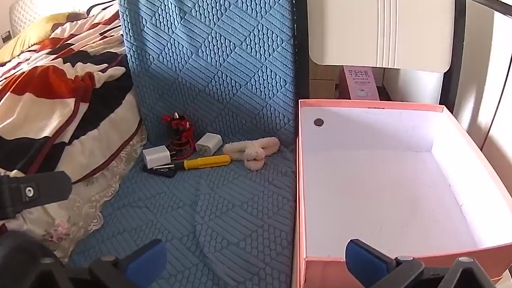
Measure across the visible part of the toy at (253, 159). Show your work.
True span ~ 5.9 cm
Edge pixels: (250, 140), (255, 170)
Apparent span = sqrt((255 - 250)**2 + (170 - 140)**2) = 30 px
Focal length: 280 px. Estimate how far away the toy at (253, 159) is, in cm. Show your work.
Depth = focal length * true span / apparent span = 280 * 5.9 / 30 = 55.1 cm
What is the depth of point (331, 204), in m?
0.442
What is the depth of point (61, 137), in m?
0.404
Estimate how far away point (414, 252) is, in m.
0.350
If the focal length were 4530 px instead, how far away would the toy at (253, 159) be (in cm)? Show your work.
Depth = focal length * true span / apparent span = 4530 * 5.9 / 30 = 890.9 cm
